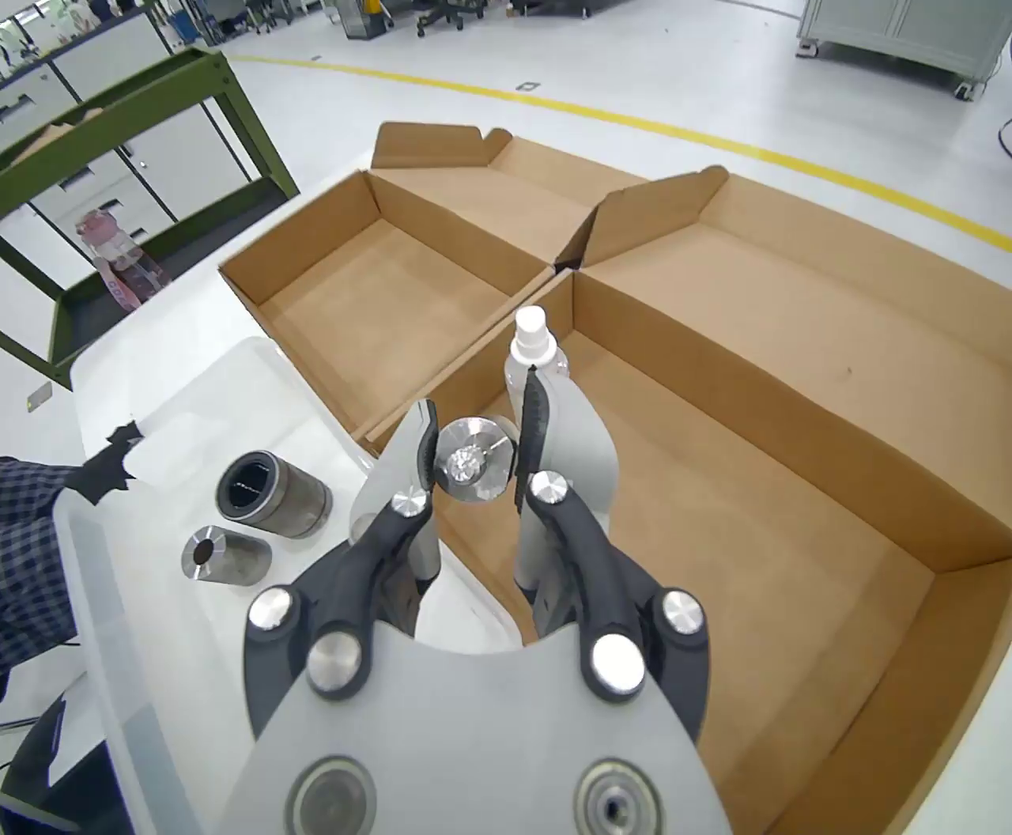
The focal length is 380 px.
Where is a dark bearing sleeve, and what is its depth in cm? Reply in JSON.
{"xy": [273, 494], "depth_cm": 25.5}
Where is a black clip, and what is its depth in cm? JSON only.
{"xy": [111, 465], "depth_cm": 26.8}
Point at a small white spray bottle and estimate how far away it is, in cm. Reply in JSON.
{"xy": [533, 340], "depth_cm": 19.9}
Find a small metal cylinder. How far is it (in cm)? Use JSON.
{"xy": [223, 557], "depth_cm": 26.1}
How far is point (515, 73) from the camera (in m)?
2.353
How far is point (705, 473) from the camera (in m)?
0.272
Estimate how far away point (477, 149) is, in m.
0.545
